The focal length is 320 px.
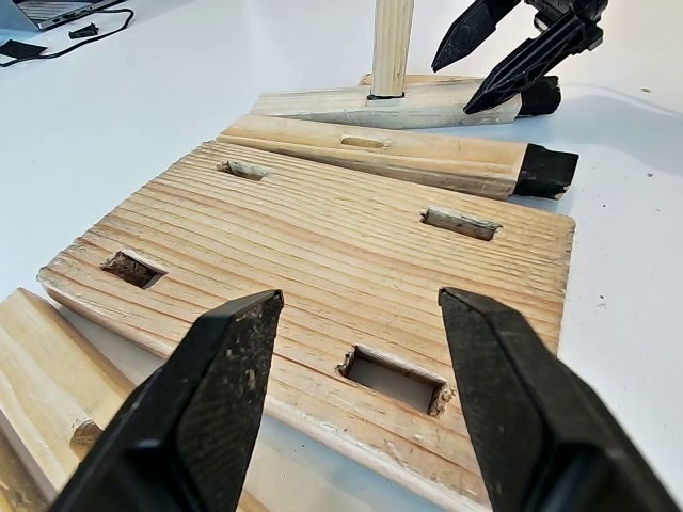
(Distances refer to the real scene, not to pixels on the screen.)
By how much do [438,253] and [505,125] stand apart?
0.554ft

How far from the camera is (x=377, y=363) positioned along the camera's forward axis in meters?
0.127

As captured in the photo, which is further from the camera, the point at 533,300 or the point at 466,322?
the point at 533,300

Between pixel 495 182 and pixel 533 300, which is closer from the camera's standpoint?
pixel 533 300

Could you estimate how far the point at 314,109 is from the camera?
0.263m

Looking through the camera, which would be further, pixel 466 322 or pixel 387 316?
pixel 387 316

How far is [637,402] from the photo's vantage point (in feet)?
0.437

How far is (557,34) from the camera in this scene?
21.2 centimetres

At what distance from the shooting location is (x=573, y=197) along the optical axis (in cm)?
20.7

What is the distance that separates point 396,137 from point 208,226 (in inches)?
5.36

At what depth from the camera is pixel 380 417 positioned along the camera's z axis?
11.1cm

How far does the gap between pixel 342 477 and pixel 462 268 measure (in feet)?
0.330

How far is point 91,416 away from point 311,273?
3.84 inches

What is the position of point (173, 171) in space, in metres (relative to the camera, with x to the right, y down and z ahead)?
(-0.117, -0.070, 0.214)

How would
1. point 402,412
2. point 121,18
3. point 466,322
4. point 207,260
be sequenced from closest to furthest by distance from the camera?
point 466,322, point 402,412, point 207,260, point 121,18

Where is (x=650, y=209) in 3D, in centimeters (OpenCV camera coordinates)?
(18.3, -4.1, 19.7)

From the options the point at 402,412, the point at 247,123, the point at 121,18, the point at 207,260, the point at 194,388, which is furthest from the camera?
the point at 121,18

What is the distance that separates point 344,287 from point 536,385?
97mm

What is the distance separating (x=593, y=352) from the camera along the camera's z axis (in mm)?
147

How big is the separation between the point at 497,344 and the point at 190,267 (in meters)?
0.145

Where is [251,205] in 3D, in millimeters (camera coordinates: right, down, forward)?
(-58, -42, 188)

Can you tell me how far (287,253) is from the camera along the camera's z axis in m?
0.162

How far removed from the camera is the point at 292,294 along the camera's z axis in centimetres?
14.5
